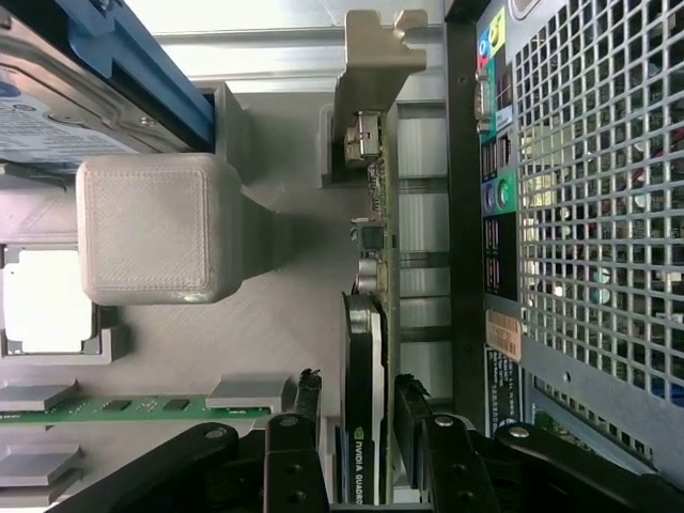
Operator: Where along the depth axis is point (658, 250), counting from the camera?
A. 0.197 m
B. 0.095 m
Robot: B.
Operator: Estimate how far from the lens point (250, 414) is.
A. 0.198 m
B. 0.381 m
C. 0.735 m
D. 0.103 m
Robot: A.
Operator: please estimate depth for point (526, 88)
A. 0.337 m
B. 0.157 m
C. 0.230 m
D. 0.107 m
Robot: B.
Operator: how far away is point (276, 293) from the camera in this shot
A. 0.377 m
B. 0.219 m
Robot: B.
Operator: What is the distance between the camera and point (238, 124)?
A. 0.286 m
B. 0.412 m
C. 0.198 m
D. 0.137 m
Robot: C.
Operator: What's the spatial distance between point (583, 222) and point (658, 250)?
A. 0.031 m
B. 0.006 m
C. 0.014 m
Robot: A.
Operator: Estimate depth: point (583, 222).
A. 0.125 m
B. 0.060 m
C. 0.029 m
D. 0.014 m
Robot: A.
